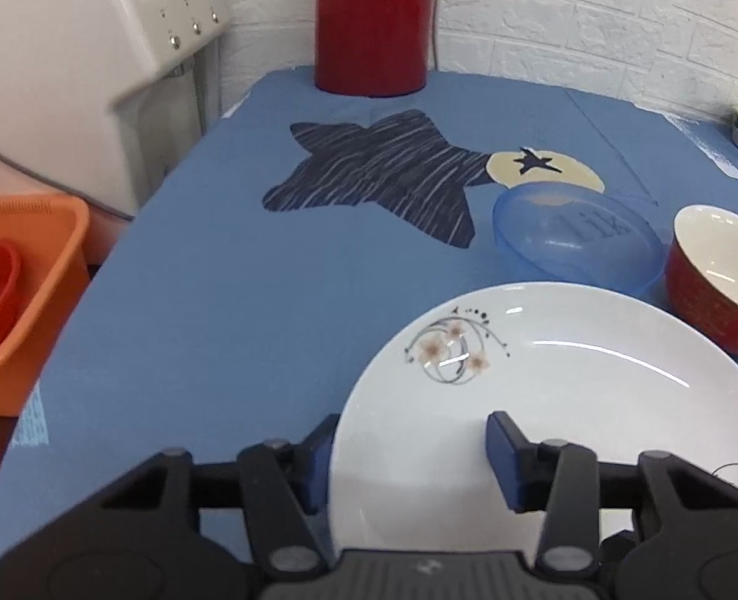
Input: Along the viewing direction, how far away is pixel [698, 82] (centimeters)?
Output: Pixel [698, 82] sits about 51.4 centimeters away.
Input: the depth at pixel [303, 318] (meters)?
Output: I'd say 0.246 meters.
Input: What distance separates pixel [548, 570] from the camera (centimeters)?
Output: Approximately 5.4 centimeters.
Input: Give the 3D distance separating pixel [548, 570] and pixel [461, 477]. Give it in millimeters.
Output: 92 millimeters
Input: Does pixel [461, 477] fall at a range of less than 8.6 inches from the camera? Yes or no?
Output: Yes
